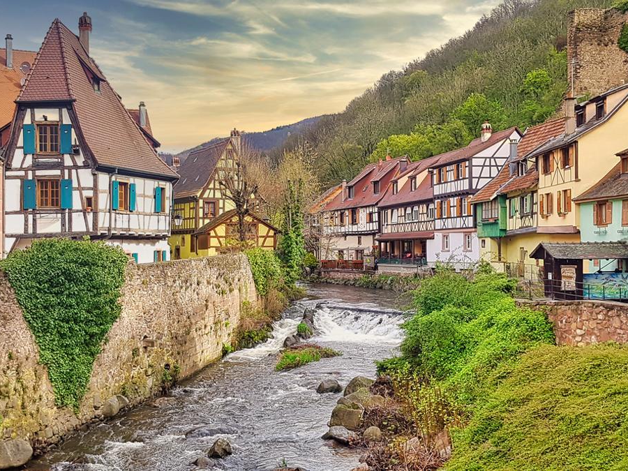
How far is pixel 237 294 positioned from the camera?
25.3 m

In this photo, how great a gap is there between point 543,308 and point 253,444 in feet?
21.3

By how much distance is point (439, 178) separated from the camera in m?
45.7

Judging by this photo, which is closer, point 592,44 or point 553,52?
point 592,44

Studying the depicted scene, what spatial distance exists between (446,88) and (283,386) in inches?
2541

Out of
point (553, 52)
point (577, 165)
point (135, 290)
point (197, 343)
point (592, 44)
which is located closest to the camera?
point (135, 290)

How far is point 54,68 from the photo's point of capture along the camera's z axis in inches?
1069

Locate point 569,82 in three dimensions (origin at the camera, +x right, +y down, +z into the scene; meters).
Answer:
(20.25, -12.11, 52.58)

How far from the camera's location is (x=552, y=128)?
35078 millimetres

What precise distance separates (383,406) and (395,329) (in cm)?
1229

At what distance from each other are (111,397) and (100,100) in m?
18.3

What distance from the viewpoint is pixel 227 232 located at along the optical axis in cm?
4256

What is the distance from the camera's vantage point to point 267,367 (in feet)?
67.3

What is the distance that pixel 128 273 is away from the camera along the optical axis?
16296 mm

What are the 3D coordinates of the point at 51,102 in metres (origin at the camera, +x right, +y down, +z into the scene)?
(-10.68, -5.39, 26.30)

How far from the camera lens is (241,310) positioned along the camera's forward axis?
25375 millimetres

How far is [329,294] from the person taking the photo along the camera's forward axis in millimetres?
39674

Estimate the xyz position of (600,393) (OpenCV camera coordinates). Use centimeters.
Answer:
(389, 215, 902)

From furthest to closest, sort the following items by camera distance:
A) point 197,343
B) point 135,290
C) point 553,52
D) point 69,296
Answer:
1. point 553,52
2. point 197,343
3. point 135,290
4. point 69,296

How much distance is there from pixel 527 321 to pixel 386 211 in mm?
41045

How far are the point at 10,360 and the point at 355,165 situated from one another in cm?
6506

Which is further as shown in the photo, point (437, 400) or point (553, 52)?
point (553, 52)

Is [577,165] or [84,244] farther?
[577,165]
